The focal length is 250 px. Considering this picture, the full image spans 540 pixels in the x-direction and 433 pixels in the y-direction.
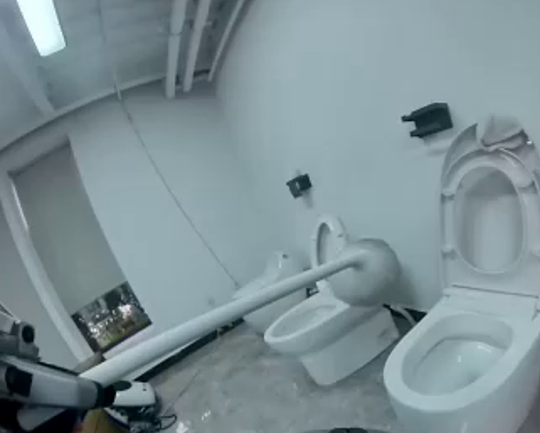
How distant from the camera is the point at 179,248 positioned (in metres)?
2.762

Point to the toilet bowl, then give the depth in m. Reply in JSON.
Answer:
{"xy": [470, 354], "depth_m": 0.581}

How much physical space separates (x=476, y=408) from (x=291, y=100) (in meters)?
1.980

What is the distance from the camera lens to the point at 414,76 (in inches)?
38.21

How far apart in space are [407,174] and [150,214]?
2.457m

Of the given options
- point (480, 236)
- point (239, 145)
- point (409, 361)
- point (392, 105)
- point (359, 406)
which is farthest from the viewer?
point (239, 145)

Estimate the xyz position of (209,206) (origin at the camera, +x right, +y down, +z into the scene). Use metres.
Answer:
(-0.653, -0.118, 2.928)

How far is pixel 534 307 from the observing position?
425mm

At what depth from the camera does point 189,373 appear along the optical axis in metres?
2.102

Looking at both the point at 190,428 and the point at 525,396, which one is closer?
the point at 525,396

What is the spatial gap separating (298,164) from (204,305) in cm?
177.9

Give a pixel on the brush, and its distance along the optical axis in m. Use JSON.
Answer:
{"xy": [232, 310], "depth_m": 0.245}

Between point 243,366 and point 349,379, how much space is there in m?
0.978

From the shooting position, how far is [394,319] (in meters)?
1.465

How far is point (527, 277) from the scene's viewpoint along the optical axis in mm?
469

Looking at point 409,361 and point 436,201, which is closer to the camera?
point 409,361

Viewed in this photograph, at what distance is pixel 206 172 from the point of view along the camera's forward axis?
2.972 m

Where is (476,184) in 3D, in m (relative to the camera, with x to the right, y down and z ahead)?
(0.638, -0.148, 0.665)

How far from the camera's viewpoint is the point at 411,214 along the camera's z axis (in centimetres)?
117.2
